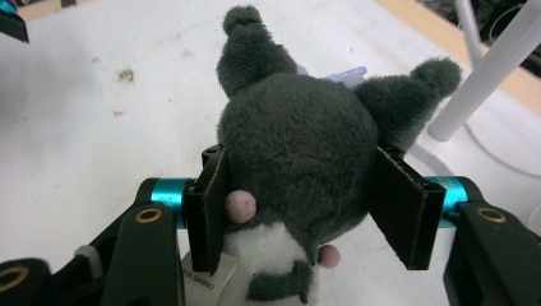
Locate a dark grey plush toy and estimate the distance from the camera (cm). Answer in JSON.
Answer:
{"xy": [300, 153], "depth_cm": 7.0}

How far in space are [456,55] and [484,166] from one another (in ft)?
0.535

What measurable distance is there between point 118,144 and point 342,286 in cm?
23.2

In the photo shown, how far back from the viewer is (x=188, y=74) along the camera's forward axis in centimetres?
31.3

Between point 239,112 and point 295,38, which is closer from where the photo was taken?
point 239,112

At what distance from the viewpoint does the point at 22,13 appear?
39.9 centimetres

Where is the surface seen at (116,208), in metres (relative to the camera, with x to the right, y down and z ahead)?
(-0.128, 0.047, 0.230)

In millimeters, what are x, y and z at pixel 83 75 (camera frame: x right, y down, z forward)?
(-214, -88, 315)

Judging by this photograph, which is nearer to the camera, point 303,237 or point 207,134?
point 303,237

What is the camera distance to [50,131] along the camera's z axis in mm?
274

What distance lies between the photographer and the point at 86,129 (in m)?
0.275

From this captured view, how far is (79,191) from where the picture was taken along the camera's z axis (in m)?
0.239

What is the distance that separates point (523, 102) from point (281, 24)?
0.294 metres

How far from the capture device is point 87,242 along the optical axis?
21.5 cm

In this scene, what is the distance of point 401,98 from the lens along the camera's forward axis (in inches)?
3.32

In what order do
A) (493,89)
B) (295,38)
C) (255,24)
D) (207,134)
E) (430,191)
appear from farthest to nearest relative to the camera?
(295,38) > (207,134) > (493,89) > (255,24) > (430,191)

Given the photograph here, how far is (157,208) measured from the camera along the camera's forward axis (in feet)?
0.219
